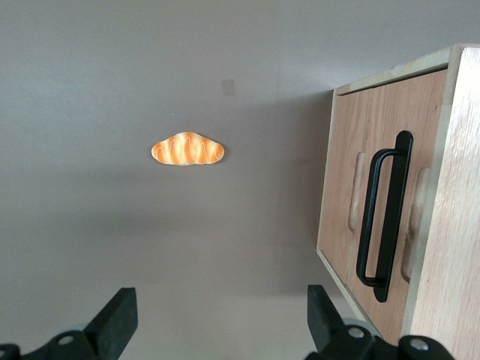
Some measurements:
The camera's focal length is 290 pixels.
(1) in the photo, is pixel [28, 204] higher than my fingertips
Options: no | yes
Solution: yes
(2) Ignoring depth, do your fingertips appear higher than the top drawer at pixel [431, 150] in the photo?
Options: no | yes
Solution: no
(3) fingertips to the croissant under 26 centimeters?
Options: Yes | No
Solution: No
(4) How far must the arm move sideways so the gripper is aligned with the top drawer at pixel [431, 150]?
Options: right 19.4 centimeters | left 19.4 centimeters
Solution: right 19.4 centimeters
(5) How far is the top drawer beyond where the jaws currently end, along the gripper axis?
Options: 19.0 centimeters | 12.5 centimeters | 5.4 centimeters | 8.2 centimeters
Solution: 12.5 centimeters
